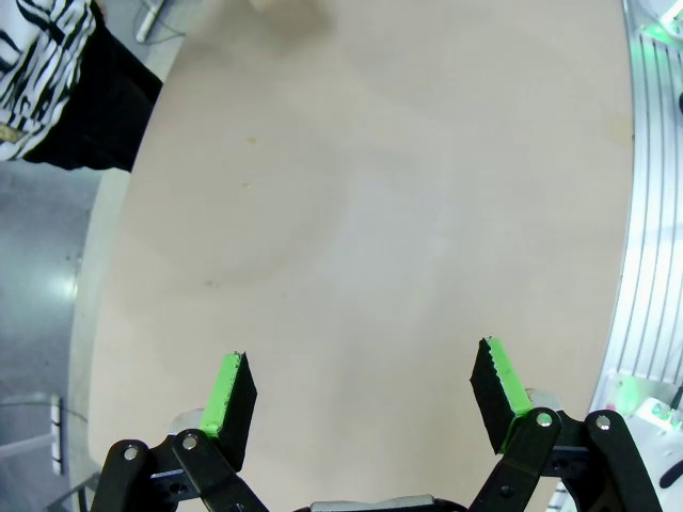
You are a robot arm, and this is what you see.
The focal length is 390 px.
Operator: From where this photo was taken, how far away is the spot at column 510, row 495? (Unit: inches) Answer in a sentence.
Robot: The spot at column 510, row 495 lies at roughly 2.7 inches from the camera.
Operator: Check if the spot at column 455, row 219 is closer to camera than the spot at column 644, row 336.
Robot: Yes
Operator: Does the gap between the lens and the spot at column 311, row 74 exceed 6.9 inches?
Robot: Yes
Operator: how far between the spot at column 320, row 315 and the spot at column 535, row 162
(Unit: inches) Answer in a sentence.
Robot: Taking depth into account, the spot at column 320, row 315 and the spot at column 535, row 162 are 10.8 inches apart.
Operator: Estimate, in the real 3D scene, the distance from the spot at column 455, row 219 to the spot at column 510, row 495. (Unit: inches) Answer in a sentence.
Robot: Measured point to point, the spot at column 455, row 219 and the spot at column 510, row 495 are 12.9 inches apart.
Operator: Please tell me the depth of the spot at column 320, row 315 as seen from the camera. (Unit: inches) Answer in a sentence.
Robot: The range from the camera to the spot at column 320, row 315 is 15.6 inches.
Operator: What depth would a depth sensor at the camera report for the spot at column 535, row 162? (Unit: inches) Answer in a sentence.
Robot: From where the picture was taken, the spot at column 535, row 162 is about 14.1 inches away.
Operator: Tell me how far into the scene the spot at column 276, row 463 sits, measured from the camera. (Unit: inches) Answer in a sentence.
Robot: The estimated depth of the spot at column 276, row 463 from the camera is 15.4 inches.
